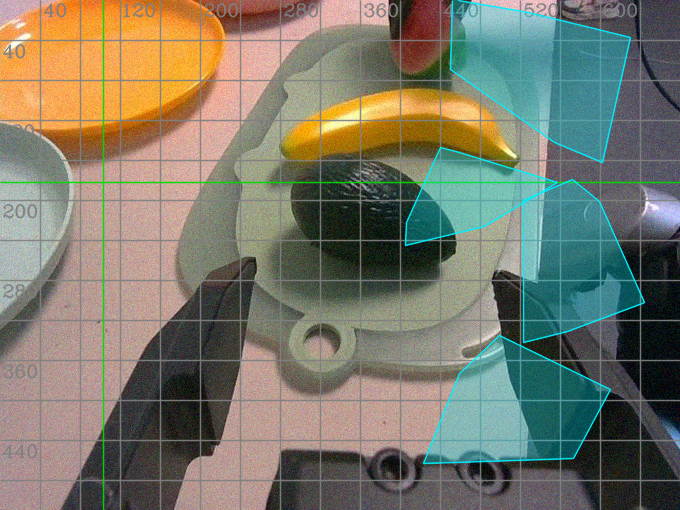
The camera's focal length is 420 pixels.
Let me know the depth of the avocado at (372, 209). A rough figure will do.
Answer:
21 cm.
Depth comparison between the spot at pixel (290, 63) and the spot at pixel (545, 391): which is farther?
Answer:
The spot at pixel (290, 63).
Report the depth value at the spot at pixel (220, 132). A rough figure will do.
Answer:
It's 32 cm away.
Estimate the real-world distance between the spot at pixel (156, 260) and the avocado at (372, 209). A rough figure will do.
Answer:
14 cm
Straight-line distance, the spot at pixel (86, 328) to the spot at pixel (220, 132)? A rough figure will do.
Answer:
~17 cm
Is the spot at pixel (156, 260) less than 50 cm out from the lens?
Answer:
yes
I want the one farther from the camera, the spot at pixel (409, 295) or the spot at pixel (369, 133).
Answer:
The spot at pixel (369, 133) sits farther back.
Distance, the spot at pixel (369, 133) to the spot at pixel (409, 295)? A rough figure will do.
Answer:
Somewhere around 12 cm.
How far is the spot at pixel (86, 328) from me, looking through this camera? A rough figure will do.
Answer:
Approximately 23 cm.
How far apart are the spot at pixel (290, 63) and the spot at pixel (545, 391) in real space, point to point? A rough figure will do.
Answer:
Around 35 cm, point to point.
